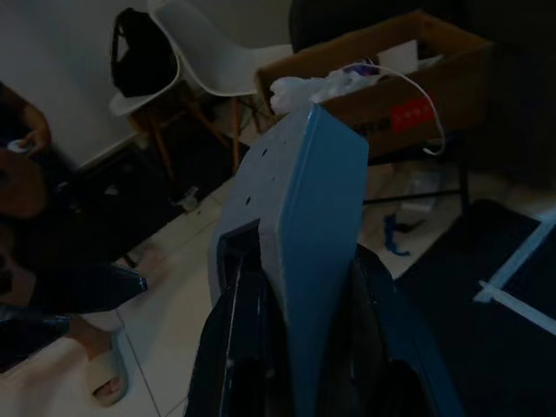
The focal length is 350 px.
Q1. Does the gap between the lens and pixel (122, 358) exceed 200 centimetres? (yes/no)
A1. no

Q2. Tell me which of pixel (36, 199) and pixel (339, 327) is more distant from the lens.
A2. It would be pixel (36, 199).

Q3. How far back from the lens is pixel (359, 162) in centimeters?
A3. The camera is 10.0 centimetres from pixel (359, 162).

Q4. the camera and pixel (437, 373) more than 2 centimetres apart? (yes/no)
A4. yes

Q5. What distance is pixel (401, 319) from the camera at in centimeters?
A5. I'd say 6.7 centimetres.

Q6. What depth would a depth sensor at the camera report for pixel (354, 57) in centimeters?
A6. 90.5 centimetres or so.

